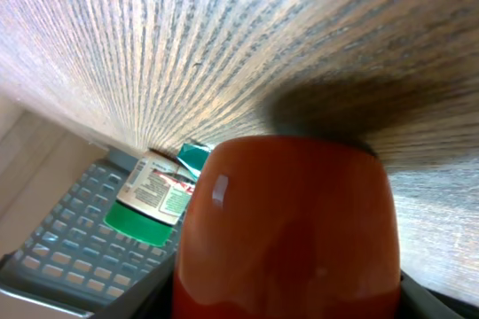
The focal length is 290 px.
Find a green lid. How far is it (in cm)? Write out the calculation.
Pixel: (151, 231)
Endpoints: (109, 211), (167, 239)
Size in pixels = √((167 − 109)² + (239 − 211)²) = 64 px
Real size ≈ 6.2 cm
Depth = focal length × real size / size in pixels = 290 × 6.2 / 64 = 28.1 cm
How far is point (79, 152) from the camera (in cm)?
85.6
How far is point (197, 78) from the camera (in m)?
0.09
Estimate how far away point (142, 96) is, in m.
0.13
